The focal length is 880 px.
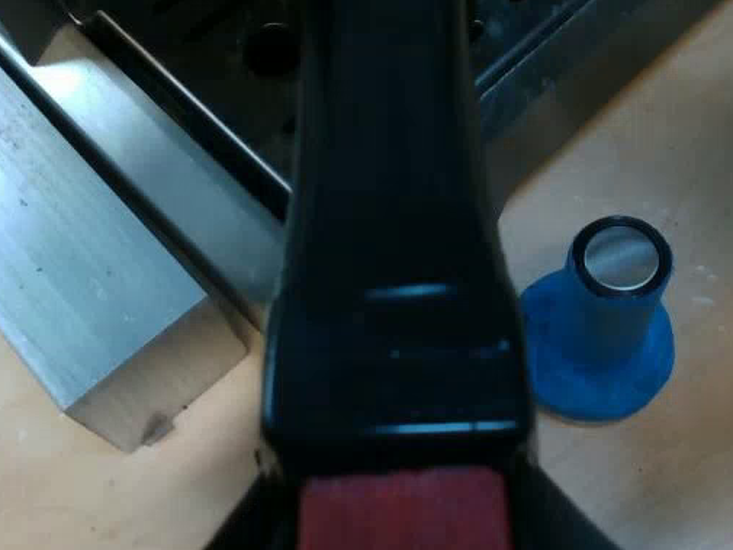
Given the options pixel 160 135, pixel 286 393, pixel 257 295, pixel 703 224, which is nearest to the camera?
pixel 286 393

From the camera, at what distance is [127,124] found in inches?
10.83

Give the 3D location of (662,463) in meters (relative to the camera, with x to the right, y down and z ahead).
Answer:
(0.090, 0.057, 0.267)

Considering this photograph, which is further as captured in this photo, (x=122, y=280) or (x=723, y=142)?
(x=723, y=142)

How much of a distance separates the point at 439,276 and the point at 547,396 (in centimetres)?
18.7

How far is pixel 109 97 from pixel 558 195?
6.02 inches

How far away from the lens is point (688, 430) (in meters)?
0.270

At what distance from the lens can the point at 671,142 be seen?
0.313 metres

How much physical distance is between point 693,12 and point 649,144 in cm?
4.5

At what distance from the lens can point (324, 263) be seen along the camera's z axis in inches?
3.53

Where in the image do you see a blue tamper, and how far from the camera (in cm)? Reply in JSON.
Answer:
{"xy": [603, 325], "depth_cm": 23.2}

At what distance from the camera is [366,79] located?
105 millimetres

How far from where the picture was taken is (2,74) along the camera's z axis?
29.1cm

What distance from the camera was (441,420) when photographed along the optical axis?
0.081 meters

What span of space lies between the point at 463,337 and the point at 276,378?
0.019 metres

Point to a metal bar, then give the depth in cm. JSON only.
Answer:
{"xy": [19, 230], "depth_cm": 26.6}

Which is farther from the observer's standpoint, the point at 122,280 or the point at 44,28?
the point at 44,28

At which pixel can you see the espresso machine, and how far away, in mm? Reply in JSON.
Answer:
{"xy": [585, 28], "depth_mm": 270}

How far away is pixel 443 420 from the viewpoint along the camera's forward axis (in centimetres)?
8.1

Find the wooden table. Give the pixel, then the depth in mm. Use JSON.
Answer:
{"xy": [717, 521], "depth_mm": 258}

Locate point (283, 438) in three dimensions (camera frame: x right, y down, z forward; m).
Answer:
(-0.008, 0.015, 0.080)
